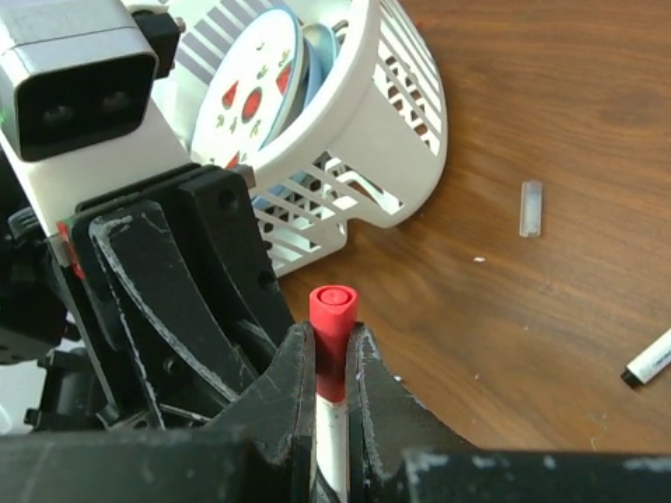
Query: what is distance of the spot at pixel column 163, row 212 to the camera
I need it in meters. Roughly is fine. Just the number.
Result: 0.18
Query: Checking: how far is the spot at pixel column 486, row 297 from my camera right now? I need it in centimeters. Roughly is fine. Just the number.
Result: 40
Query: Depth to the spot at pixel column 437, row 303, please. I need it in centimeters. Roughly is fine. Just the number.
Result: 42
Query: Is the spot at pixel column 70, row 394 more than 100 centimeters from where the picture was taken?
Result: No
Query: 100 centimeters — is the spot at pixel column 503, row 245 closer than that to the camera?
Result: Yes
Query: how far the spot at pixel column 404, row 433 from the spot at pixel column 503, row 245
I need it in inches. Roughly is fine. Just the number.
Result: 14
